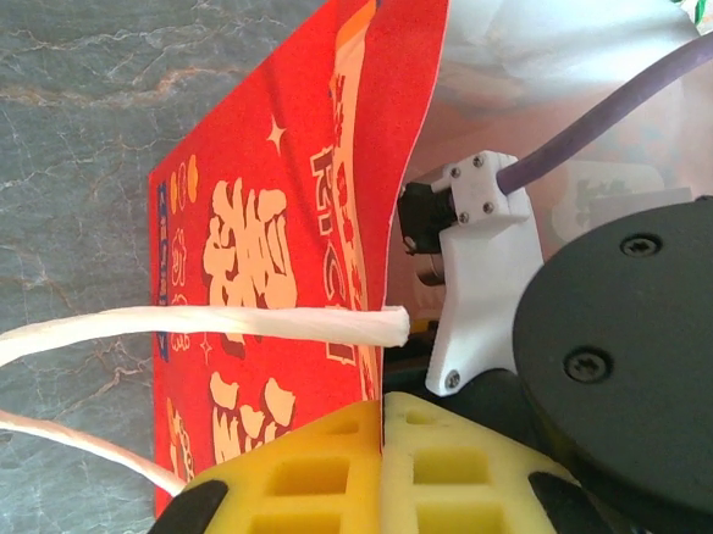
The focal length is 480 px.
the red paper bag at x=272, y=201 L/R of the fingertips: Left.
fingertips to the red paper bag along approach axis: 0.069 m.
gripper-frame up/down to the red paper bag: Up: 0.019 m.
